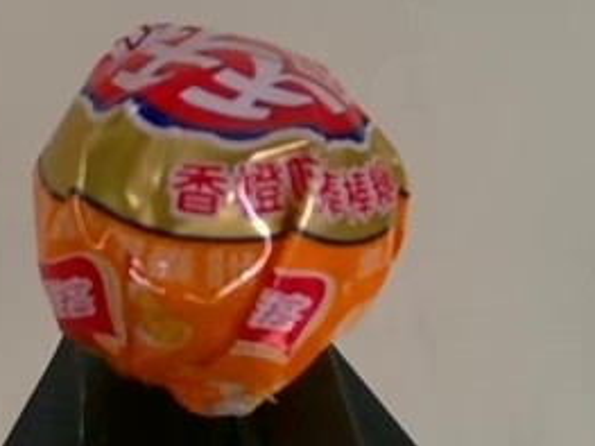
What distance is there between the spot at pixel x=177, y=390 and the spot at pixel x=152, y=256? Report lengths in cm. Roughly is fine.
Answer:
1
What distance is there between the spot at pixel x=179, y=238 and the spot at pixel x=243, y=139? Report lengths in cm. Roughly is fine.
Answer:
1
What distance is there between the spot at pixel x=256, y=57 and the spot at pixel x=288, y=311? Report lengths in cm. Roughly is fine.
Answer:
2
